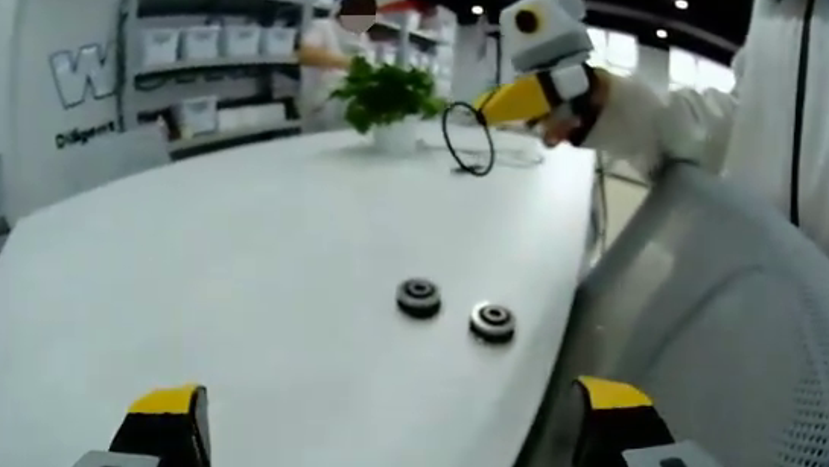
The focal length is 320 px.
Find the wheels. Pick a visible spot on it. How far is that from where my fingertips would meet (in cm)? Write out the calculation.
Where the fingertips would meet: pixel (393, 388), depth ≈ 11.6 cm
Wheels: pixel (419, 298), depth ≈ 29.4 cm
Forward = object depth - fingertip depth = 29.4 - 11.6 = 17.8 cm
Right of the fingertips ≈ 2.8 cm
Down from the fingertips ≈ -0.2 cm
Straight-line distance = √(forward² + right² + down²) = √(17.8² + 2.8² + (-0.2)²) = 18.0 cm
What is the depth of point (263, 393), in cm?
20.5
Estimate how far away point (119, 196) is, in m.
0.615
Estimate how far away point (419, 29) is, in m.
3.423
